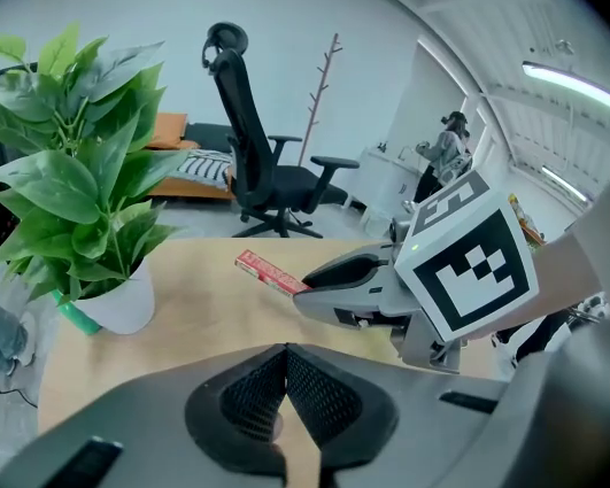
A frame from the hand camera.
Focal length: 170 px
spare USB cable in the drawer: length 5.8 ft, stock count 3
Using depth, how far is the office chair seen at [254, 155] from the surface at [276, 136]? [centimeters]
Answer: 50.1
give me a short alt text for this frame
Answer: Gripper holding a small red box over a table
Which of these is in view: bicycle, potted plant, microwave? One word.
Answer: plant
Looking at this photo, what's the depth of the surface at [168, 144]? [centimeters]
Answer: 107.0
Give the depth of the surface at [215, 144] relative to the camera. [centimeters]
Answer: 134.2
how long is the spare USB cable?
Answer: The spare USB cable is 5.8 ft long.
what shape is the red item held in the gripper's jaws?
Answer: It's a long, thin rectangular box.
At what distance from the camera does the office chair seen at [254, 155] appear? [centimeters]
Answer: 68.8
